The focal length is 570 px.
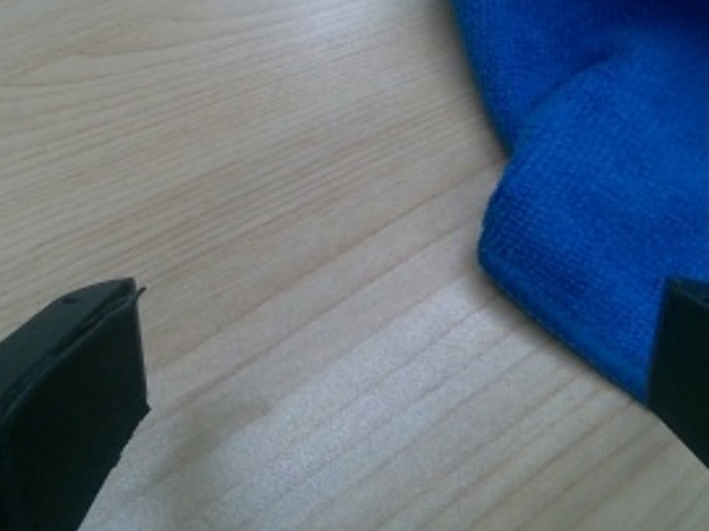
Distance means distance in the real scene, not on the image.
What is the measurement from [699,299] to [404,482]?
0.064 metres

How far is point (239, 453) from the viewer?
0.375ft

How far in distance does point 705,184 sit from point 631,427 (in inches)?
2.71

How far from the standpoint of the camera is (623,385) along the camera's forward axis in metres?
0.124

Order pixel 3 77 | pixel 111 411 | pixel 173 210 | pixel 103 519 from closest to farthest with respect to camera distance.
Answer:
1. pixel 111 411
2. pixel 103 519
3. pixel 173 210
4. pixel 3 77

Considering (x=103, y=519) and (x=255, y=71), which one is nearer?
(x=103, y=519)

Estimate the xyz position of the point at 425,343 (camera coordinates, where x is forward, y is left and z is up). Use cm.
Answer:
(12.8, -1.6, -1.8)

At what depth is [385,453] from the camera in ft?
0.380

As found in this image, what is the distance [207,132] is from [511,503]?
0.389 feet

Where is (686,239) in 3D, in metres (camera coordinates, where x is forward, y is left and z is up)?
(0.140, -0.080, 0.006)

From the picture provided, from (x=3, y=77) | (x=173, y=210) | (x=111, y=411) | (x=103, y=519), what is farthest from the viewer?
(x=3, y=77)

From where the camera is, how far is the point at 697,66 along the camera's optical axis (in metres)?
0.159

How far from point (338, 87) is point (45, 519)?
0.440 feet

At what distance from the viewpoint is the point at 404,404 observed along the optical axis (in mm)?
121

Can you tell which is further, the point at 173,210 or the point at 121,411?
the point at 173,210

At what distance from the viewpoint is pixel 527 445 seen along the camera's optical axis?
118 millimetres

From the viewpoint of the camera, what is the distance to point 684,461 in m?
0.118

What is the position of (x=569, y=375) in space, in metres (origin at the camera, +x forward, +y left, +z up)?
(0.126, -0.047, -0.024)

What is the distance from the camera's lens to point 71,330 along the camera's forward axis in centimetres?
7.1

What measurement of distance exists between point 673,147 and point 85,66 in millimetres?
167

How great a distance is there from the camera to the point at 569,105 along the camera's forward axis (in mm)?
152

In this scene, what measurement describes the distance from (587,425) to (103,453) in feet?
0.310

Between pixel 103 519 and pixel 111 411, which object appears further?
pixel 103 519
